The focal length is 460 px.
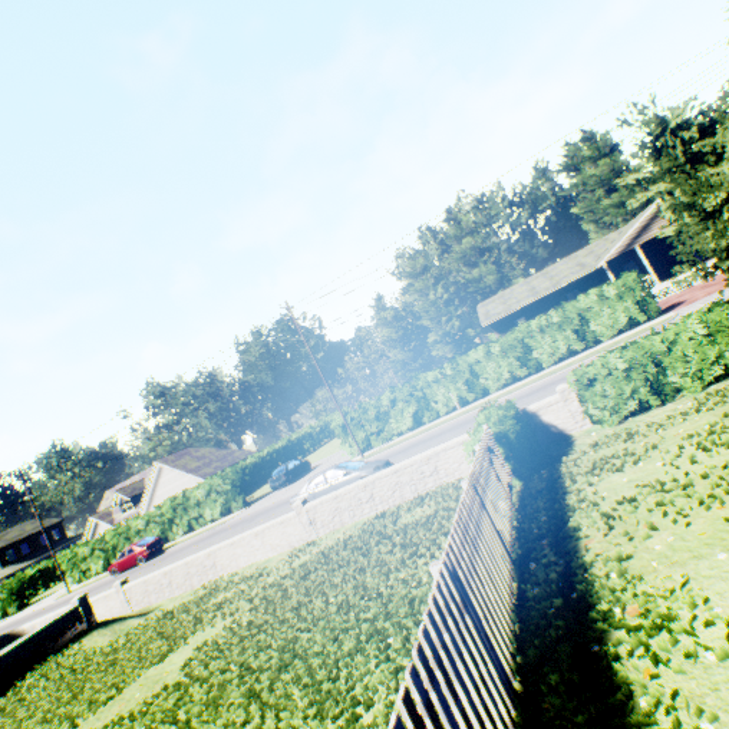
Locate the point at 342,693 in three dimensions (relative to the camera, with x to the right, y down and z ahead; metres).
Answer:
(-0.25, 3.60, 5.23)

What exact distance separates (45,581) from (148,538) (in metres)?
37.0

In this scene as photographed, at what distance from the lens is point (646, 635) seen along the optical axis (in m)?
3.79

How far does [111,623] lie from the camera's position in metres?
17.7

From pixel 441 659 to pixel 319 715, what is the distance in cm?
287

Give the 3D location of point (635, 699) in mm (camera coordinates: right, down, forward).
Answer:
(1885, 2329, 3346)

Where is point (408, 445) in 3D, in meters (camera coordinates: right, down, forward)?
(2.58, 4.75, 27.49)

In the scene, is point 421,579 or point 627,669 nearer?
point 627,669

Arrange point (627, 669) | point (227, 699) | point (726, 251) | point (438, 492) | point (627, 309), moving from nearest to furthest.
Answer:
point (627, 669) → point (227, 699) → point (726, 251) → point (438, 492) → point (627, 309)

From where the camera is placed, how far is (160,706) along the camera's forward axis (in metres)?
7.24

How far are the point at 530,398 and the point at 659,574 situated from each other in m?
19.1

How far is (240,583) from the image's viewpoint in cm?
1560

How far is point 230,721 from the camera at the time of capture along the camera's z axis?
19.1 feet

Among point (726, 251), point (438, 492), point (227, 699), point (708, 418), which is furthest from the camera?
point (438, 492)

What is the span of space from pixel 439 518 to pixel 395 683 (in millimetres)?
5565

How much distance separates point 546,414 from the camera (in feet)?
45.8

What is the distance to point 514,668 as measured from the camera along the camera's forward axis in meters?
4.15

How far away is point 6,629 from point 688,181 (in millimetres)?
53525

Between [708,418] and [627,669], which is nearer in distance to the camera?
[627,669]

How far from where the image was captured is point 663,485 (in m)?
6.22

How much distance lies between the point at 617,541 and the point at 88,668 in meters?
14.4

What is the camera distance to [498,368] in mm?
31328

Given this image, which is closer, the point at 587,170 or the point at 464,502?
the point at 464,502
